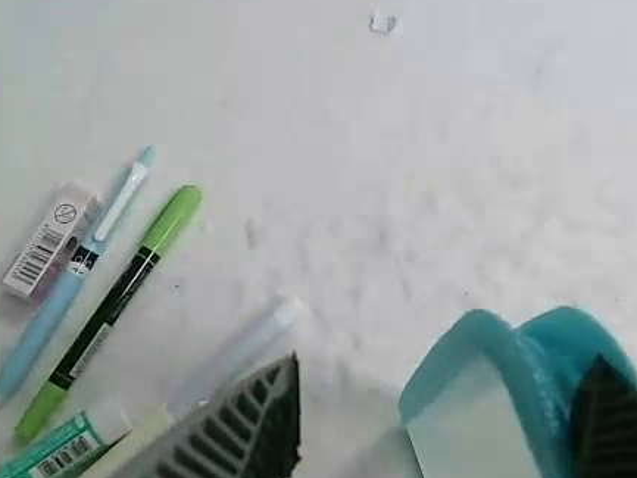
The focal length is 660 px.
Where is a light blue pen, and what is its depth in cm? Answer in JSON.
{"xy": [19, 362], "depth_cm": 29.7}
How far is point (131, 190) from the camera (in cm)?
32.8
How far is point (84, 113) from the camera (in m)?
0.339
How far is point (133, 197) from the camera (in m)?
0.327
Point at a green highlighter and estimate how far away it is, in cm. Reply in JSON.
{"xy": [177, 212], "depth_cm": 31.9}
